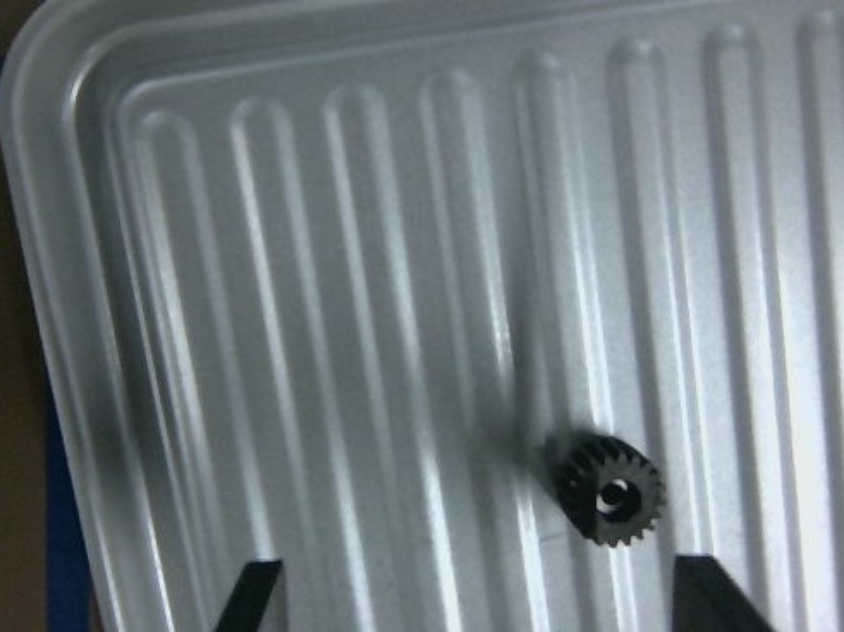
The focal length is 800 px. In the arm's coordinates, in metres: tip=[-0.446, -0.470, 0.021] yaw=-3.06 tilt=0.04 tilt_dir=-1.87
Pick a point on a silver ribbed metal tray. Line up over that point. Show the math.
Silver ribbed metal tray: pixel (38, 115)
Going straight down, the gripper lands at: (467, 542)
Offset right in the image ≈ -0.088 m
Offset up in the image ≈ 0.099 m
Image right, in the arm's axes = (cos(yaw), sin(yaw)) = (cos(-3.06), sin(-3.06)) = (-0.997, -0.082)
Image up, in the arm's axes = (-sin(yaw), cos(yaw)) = (0.082, -0.997)
Move = offset right × image right + offset up × image up = -0.088 × (-0.997, -0.082) + 0.099 × (0.082, -0.997) = (0.096, -0.091) m
Goal = tip + move = (-0.446, -0.470) + (0.096, -0.091) = (-0.350, -0.561) m
Distance to move = √(0.096² + (-0.091)²) = 0.132 m
Lined up already (within 0.02 m)? 0.132 ≥ 0.02, so no
